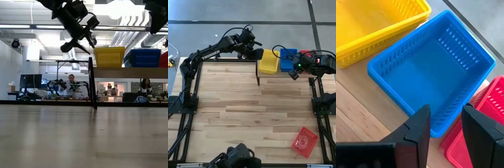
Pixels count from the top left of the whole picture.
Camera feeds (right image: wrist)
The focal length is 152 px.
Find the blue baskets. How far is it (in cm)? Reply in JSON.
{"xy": [430, 74], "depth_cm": 25.5}
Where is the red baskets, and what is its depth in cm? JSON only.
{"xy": [500, 116], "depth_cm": 29.1}
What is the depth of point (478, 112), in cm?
8.9
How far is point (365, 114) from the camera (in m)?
0.347
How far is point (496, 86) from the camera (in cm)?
25.5
